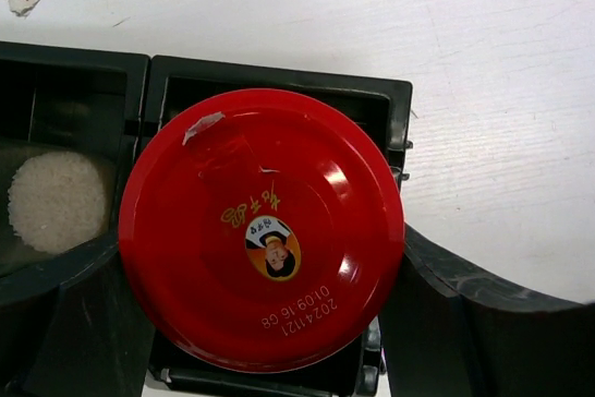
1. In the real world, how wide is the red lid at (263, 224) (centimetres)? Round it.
I'd say 7 centimetres.
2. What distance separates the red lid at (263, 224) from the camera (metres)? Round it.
I'd estimate 0.11 metres.
